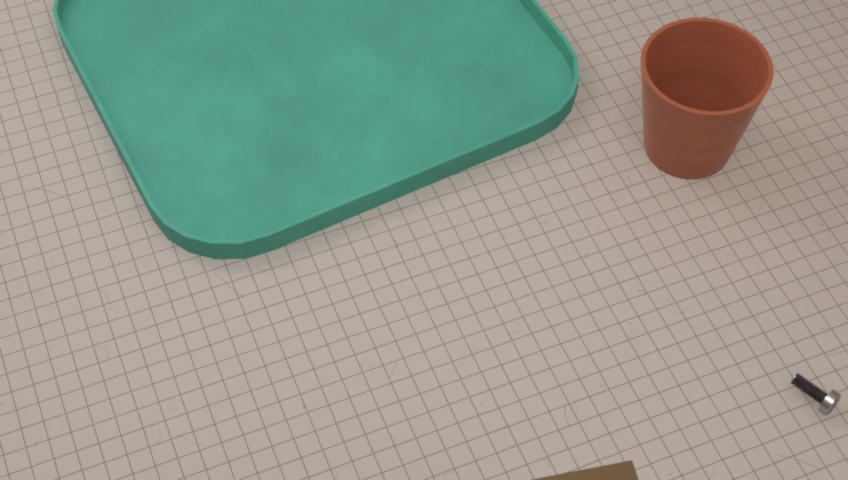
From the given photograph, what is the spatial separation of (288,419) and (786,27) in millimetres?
455

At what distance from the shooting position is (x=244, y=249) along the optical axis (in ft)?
2.78

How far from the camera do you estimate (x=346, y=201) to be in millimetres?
861

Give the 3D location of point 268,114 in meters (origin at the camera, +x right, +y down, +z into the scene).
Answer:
(-0.104, -0.084, 0.921)

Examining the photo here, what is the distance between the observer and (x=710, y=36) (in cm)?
87.6

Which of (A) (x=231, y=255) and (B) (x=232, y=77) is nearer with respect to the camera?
(A) (x=231, y=255)

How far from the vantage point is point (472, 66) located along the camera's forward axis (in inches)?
37.26

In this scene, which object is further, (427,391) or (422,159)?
(422,159)

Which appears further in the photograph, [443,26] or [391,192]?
[443,26]

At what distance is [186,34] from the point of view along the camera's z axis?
0.96 metres

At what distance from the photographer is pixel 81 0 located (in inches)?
38.69

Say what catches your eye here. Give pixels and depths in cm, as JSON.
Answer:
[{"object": "bolt", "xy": [817, 394], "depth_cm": 79.0}]

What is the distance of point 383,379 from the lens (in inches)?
31.74

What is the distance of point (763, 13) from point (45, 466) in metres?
0.57

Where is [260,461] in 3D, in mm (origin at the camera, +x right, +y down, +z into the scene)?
(-92, 124, 775)

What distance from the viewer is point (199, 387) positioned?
0.80 metres

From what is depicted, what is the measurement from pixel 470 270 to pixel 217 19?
10.78 inches

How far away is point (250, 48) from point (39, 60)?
14.5 centimetres
